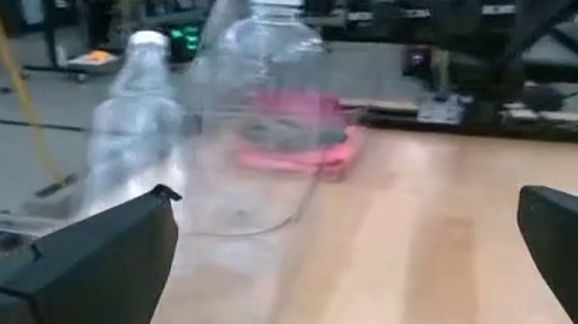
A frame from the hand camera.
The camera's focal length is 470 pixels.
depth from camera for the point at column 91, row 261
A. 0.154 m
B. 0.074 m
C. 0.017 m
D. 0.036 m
B

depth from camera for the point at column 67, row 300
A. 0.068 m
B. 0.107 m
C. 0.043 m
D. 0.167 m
A

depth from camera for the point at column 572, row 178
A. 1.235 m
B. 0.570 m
B

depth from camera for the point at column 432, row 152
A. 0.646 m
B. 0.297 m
A

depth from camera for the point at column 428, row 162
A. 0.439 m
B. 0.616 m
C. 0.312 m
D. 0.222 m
B

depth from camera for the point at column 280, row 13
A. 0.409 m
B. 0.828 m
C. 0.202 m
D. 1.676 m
A

